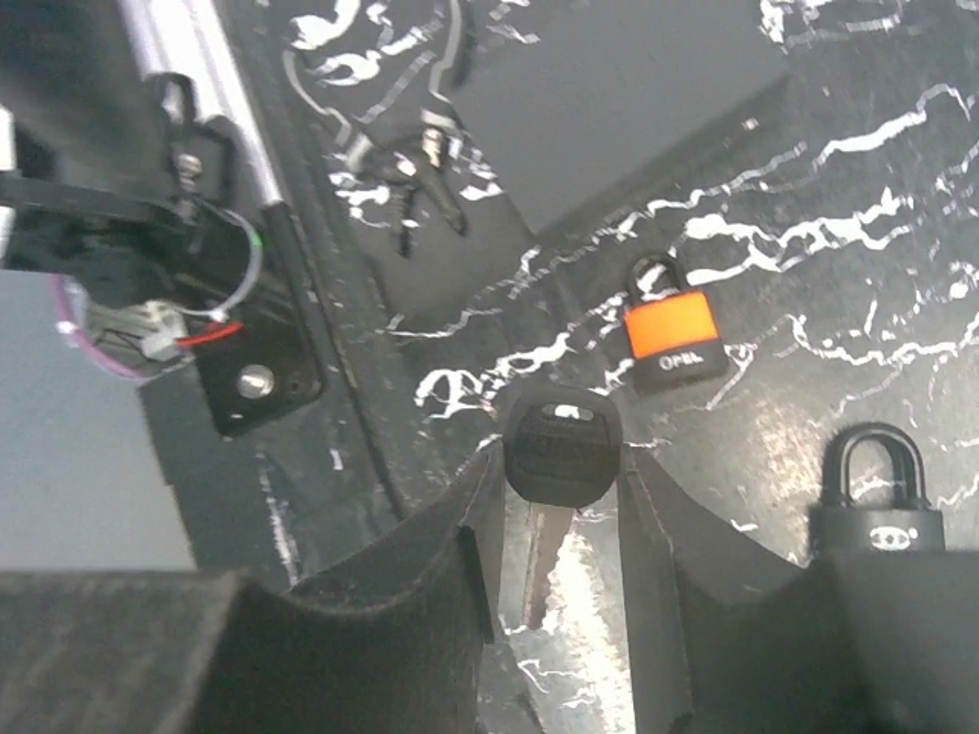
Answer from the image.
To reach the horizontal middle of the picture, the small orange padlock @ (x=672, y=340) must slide left.
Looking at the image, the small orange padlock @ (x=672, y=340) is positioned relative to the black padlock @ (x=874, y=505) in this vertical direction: up.
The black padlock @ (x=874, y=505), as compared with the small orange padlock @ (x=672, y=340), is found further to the right in the image.
